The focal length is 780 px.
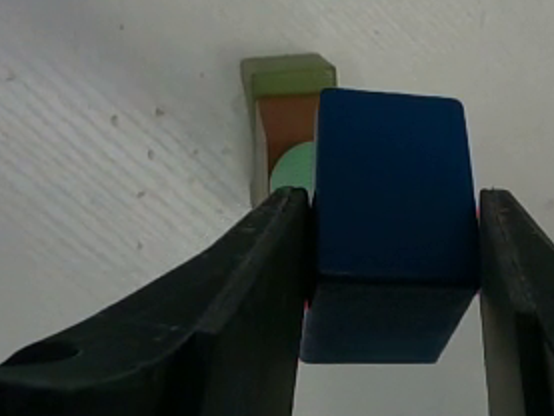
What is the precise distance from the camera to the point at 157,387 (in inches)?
2.85

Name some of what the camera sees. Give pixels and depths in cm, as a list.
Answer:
- mint-green cylinder (295, 165): 24.5 cm
- blue block (395, 191): 14.2 cm

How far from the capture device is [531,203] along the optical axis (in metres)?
0.335

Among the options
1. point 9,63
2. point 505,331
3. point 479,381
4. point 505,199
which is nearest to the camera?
point 505,331

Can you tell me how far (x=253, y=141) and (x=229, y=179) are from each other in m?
0.019

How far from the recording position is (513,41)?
1.010 ft

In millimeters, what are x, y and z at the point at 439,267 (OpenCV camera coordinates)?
(28, 10, 135)

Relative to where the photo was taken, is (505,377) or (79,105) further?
(79,105)

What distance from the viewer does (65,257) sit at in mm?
309

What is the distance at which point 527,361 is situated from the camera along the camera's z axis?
0.076 meters

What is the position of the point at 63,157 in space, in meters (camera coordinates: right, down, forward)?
(-0.075, -0.019, 0.296)

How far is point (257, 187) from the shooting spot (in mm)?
288

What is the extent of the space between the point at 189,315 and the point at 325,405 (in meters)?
0.270

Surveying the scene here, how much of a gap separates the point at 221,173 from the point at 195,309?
215mm

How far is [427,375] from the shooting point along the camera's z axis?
355 millimetres

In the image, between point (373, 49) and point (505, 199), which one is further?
point (373, 49)

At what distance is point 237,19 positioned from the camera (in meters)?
0.288

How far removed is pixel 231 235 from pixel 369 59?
0.194m
